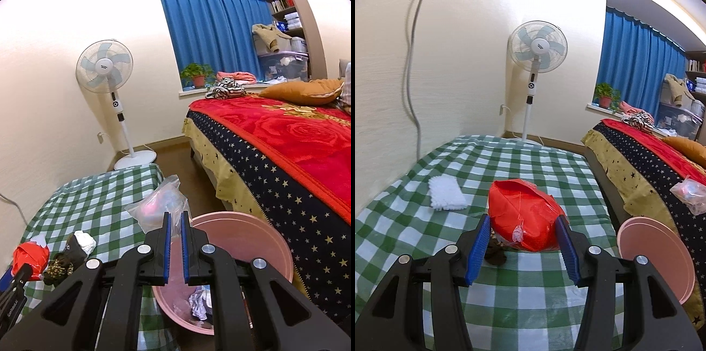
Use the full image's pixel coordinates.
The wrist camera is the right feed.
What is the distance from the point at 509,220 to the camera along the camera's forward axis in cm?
10.8

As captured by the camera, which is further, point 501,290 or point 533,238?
point 501,290

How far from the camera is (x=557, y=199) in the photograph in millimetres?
344

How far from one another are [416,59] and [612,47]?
237.9 centimetres

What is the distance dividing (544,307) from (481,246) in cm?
13.9

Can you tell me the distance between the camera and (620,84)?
1.795m

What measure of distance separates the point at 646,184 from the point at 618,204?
0.196 meters

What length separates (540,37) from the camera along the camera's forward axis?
0.883m

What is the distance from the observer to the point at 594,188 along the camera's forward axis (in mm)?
400

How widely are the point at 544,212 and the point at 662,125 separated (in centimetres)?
271.8

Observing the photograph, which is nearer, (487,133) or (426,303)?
(426,303)

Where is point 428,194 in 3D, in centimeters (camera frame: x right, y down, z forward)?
(-19.3, 3.6, 27.5)

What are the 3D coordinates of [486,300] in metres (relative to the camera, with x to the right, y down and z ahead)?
(-0.049, 0.146, 0.150)

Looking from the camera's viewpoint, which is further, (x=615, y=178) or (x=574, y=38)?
(x=574, y=38)

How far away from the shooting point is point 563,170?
46.2 centimetres

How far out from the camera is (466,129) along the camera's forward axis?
664 millimetres

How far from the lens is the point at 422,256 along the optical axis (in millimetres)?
172
